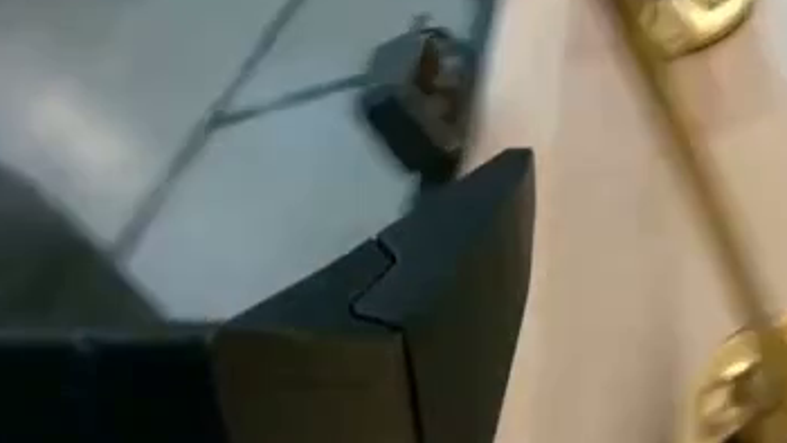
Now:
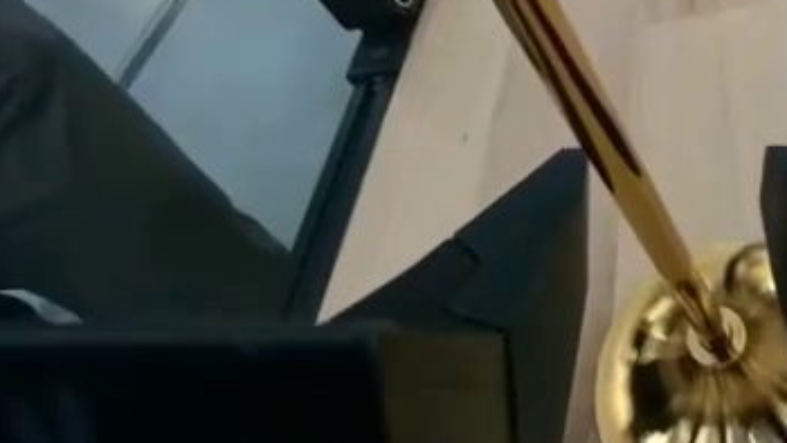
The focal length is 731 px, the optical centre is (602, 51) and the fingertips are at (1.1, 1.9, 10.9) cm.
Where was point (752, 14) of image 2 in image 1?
[763, 127]
